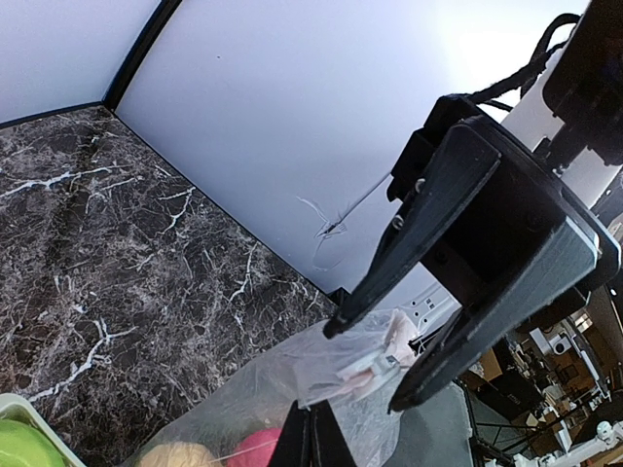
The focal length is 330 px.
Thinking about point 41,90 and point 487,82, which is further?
point 487,82

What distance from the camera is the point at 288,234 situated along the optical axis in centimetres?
75.6

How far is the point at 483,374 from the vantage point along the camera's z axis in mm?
2852

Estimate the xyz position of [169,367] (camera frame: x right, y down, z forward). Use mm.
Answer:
(-161, 160, 360)

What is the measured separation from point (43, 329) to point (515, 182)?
16.01 inches

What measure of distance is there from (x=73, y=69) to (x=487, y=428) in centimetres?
355.1

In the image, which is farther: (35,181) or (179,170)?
(179,170)

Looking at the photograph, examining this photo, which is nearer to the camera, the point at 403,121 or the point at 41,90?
the point at 41,90

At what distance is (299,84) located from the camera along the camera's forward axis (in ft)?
2.02

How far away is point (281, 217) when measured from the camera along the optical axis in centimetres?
74.0

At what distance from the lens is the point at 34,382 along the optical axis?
22.8cm

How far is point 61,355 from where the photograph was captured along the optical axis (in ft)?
0.88

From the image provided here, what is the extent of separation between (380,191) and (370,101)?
187 millimetres

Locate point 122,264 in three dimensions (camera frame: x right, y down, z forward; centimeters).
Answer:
(-24.8, 4.0, 41.0)

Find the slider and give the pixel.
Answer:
(382, 364)

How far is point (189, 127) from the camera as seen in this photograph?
67.9 centimetres

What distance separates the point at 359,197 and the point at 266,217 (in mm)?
211

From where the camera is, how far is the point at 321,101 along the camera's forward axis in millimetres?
624
